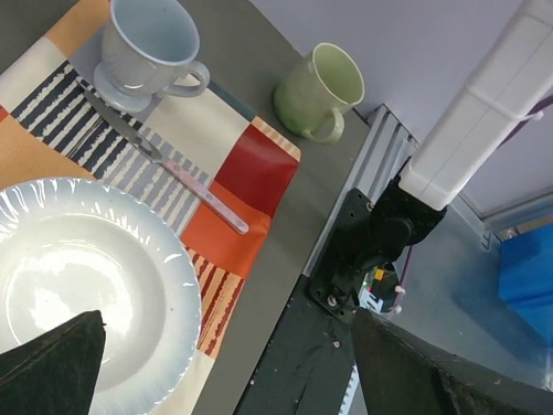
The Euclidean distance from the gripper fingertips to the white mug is 37.5 centimetres.
